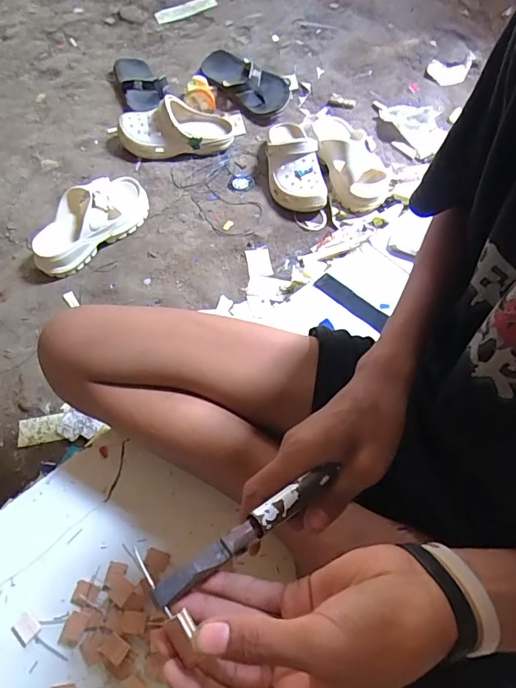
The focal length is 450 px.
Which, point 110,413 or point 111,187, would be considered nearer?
point 110,413

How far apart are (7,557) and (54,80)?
108.6 cm

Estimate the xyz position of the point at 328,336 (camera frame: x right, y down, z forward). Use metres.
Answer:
(0.079, -0.008, 0.507)

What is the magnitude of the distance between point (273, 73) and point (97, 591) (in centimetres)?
107.6

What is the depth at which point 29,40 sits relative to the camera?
114.4cm

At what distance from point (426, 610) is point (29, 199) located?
98.4 centimetres

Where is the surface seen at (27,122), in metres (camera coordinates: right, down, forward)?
(-0.529, -0.508, 1.016)

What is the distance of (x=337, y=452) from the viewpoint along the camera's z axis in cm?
32.5

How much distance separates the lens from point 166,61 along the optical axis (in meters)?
1.104

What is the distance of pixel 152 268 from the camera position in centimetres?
82.0

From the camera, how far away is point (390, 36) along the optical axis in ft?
3.713

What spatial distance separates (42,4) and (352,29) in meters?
0.877

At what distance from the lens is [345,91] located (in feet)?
3.432

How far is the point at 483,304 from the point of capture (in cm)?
33.6

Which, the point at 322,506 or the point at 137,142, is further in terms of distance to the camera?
the point at 137,142

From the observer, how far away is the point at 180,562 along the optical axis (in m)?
0.498

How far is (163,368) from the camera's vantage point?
485 millimetres

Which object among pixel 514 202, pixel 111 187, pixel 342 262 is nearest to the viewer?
pixel 514 202

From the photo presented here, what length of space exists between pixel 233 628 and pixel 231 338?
12.04 inches

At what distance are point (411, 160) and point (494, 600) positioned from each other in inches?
35.72

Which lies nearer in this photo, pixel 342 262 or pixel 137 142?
pixel 342 262

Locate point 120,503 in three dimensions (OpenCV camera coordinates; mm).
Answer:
(-163, 189, 531)

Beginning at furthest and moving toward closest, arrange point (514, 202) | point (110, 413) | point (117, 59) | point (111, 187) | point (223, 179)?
point (117, 59) > point (223, 179) > point (111, 187) > point (110, 413) > point (514, 202)
